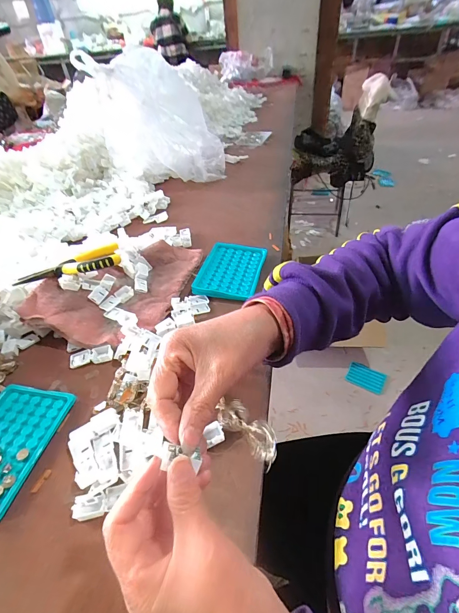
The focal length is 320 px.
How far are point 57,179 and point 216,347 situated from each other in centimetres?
78.5

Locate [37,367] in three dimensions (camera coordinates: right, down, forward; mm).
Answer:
(-257, 82, 428)

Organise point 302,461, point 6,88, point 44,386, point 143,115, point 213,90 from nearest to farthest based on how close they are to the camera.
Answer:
point 44,386 → point 302,461 → point 143,115 → point 213,90 → point 6,88

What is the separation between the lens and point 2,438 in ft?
1.134

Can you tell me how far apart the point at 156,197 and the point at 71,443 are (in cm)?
57.7

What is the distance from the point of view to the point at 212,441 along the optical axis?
326 mm

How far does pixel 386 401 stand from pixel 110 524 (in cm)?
117.7

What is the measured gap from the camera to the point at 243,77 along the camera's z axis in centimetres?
188.2

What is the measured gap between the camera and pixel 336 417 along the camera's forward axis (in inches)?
44.11

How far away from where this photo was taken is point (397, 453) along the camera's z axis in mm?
247

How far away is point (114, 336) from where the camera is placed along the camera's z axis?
17.38 inches

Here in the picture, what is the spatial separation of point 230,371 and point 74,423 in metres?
0.238

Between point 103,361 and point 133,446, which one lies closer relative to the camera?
point 133,446

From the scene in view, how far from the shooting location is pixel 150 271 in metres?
0.539

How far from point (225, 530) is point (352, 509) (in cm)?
11.9

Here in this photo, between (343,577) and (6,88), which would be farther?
(6,88)

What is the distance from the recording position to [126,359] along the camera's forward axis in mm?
406

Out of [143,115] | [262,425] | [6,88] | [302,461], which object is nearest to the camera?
[262,425]

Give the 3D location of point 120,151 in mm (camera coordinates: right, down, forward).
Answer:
(-267, -380, 784)

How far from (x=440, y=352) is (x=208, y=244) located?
0.457 m

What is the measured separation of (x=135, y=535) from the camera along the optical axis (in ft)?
0.608

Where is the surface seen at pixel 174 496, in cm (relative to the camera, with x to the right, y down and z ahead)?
(-3.3, 11.4, 19.2)
